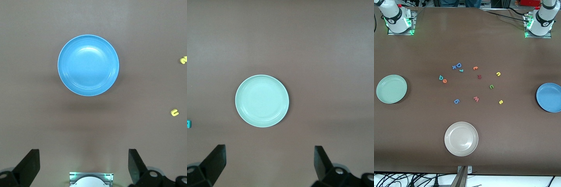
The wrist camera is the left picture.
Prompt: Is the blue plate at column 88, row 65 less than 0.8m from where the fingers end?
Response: Yep.

